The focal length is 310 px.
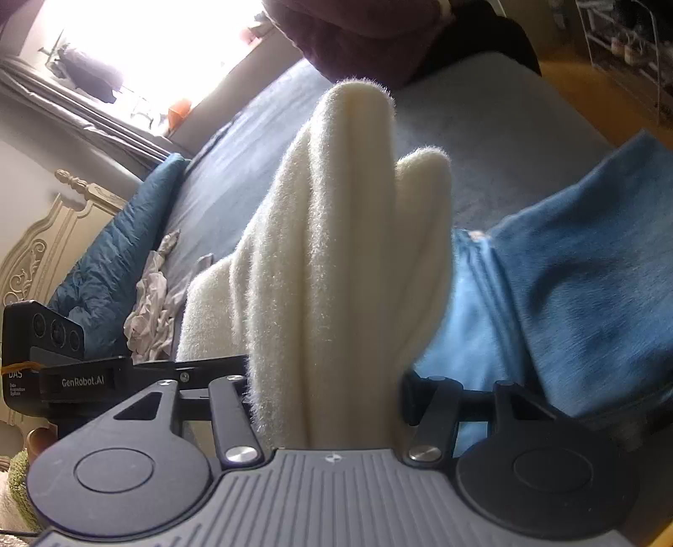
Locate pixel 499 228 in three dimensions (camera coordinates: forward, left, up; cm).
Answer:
(23.9, -13.9, 5.2)

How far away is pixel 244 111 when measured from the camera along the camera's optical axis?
1308 mm

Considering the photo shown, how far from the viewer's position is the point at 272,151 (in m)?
0.862

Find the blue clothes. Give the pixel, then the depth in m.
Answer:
[580,277], 0.180 m

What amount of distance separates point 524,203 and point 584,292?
229 millimetres

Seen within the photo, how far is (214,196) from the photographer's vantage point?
3.382 feet

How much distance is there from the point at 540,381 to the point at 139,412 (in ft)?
0.745

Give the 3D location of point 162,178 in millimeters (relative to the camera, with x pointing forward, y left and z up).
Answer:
(1400, 943, 590)

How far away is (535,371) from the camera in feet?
0.605

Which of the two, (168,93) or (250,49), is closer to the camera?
(250,49)

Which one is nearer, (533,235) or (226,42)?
(533,235)

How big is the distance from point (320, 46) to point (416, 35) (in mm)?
252

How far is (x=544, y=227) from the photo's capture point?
0.692 ft

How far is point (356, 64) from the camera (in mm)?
635

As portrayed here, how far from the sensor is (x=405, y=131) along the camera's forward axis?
1.803ft

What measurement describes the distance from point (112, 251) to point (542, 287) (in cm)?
155.5

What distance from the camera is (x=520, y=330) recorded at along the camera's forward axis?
0.205 m

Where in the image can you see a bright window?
[147,42]

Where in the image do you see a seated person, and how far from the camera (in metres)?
(378,38), 0.555 metres

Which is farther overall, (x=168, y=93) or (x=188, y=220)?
(x=168, y=93)
